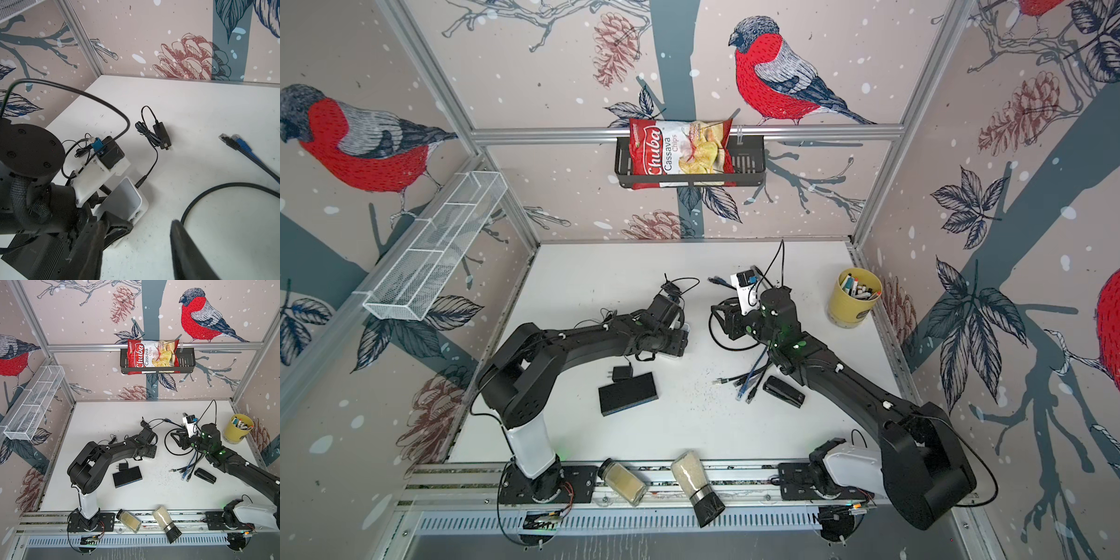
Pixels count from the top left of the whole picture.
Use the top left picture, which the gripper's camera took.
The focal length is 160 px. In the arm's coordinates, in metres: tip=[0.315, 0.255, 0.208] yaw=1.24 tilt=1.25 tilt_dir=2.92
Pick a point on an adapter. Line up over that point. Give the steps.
Adapter: at (161, 135)
Where the gripper would land: (176, 270)
Gap right in the image: about 0.011 m (as if seen from straight overhead; perspective puts the point's pixel left of the landing spot)
Gap up in the image: about 0.216 m
Image right, in the arm's axes = (cos(yaw), sin(yaw)) = (cos(1.24), sin(1.24)) = (0.325, 0.946)
Image up, in the arm's axes = (-sin(yaw), cos(yaw)) = (-0.946, 0.325)
Move = gap right * image right + gap up * image up = 0.011 * (0.325, 0.946) + 0.216 * (-0.946, 0.325) = (-0.201, 0.081) m
Target = tip + move = (0.315, 0.255) + (-0.201, 0.081) = (0.114, 0.336) m
Length of the move = sqrt((-0.201)^2 + 0.081^2) = 0.217 m
Lined up before moving (within 0.02 m)? 0.217 >= 0.02, so no
